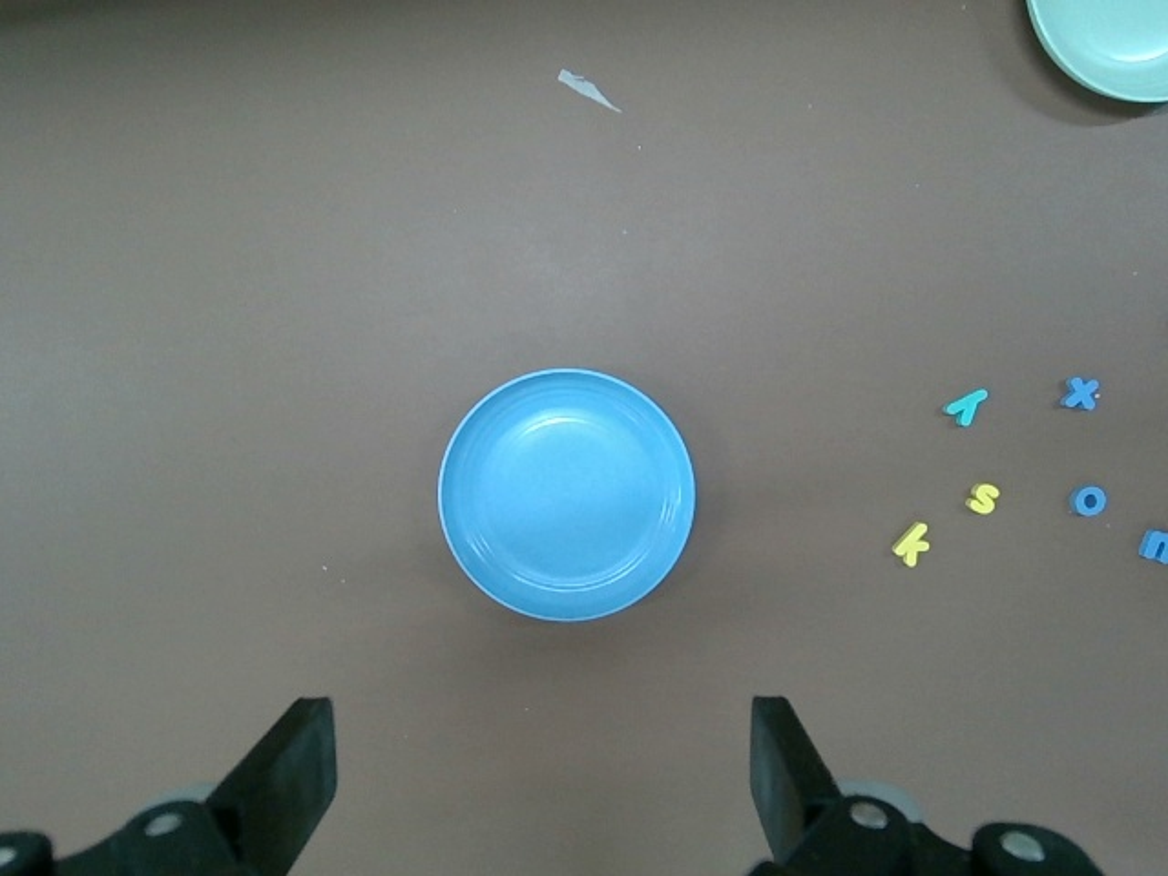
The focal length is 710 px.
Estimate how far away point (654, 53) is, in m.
0.536
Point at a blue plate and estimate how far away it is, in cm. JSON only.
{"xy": [566, 482], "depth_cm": 56.1}
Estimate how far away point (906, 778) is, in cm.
59.6
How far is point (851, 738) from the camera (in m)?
0.592
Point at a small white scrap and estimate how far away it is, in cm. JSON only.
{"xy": [577, 83], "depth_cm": 53.7}
